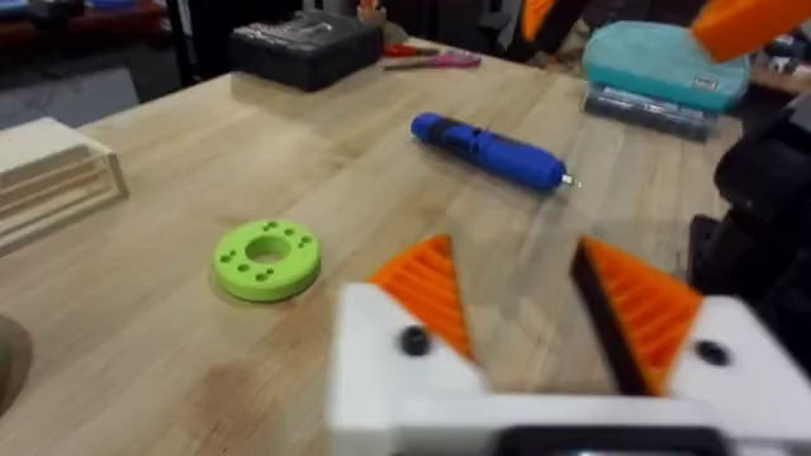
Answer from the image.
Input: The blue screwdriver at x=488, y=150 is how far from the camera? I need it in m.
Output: I'd estimate 0.55 meters.
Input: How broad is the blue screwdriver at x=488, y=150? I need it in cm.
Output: About 5 centimeters across.
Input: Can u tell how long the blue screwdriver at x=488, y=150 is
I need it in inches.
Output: 9 inches or so.
